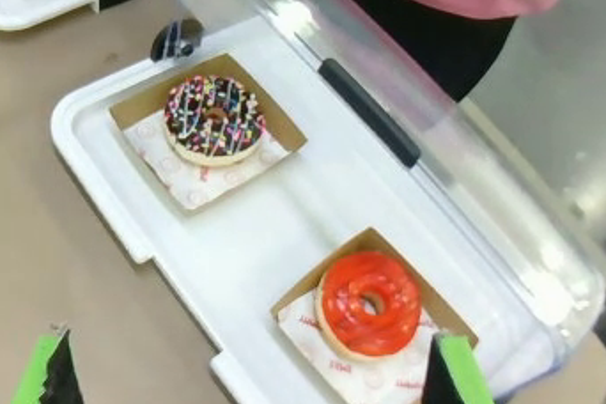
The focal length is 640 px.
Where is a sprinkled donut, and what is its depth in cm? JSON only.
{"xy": [215, 123], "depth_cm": 58.6}
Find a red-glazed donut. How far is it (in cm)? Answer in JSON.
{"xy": [362, 279], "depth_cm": 52.6}
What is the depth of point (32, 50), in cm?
64.3
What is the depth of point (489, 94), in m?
2.09
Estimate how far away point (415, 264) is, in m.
0.58
